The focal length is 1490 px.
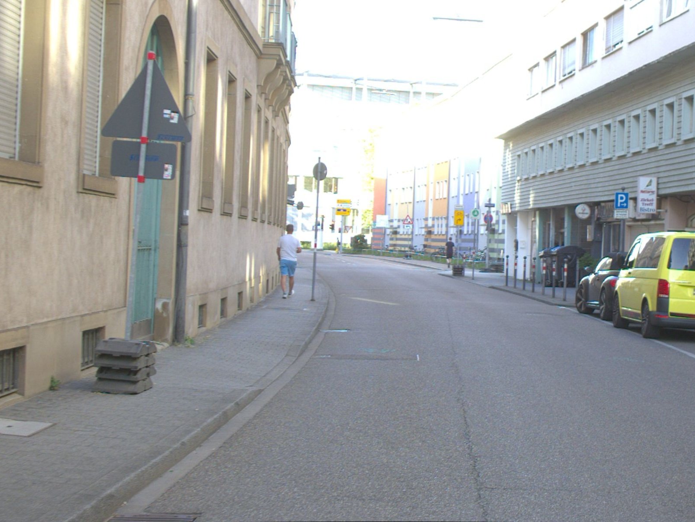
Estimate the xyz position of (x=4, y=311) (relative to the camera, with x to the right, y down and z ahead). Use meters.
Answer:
(-2.63, 0.39, 11.44)

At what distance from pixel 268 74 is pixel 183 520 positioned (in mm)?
19855

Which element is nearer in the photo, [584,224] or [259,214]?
[259,214]

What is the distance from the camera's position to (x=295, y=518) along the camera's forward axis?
27.3ft

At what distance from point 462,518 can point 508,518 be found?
258mm

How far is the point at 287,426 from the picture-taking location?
12179 mm

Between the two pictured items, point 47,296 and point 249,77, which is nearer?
point 47,296

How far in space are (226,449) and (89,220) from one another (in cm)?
372

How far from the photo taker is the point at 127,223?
51.2 feet

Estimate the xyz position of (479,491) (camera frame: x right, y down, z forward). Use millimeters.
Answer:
(832, 1440, 9368)

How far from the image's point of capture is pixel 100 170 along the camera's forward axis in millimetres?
15015

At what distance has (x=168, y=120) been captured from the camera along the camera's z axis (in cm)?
1357

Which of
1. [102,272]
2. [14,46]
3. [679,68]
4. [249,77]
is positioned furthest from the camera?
[679,68]

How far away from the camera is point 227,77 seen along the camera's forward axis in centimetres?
2179

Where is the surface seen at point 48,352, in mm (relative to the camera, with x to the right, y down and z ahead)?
(-2542, 771, 12705)

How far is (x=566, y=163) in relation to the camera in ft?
183

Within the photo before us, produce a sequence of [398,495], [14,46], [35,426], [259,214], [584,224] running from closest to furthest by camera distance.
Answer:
1. [398,495]
2. [35,426]
3. [14,46]
4. [259,214]
5. [584,224]

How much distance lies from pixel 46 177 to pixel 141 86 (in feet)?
12.4

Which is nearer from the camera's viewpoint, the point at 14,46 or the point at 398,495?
the point at 398,495

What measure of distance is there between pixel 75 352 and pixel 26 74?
266 cm

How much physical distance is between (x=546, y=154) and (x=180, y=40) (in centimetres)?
4355

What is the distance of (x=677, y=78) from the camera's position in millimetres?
40291

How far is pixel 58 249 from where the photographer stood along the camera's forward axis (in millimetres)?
12931
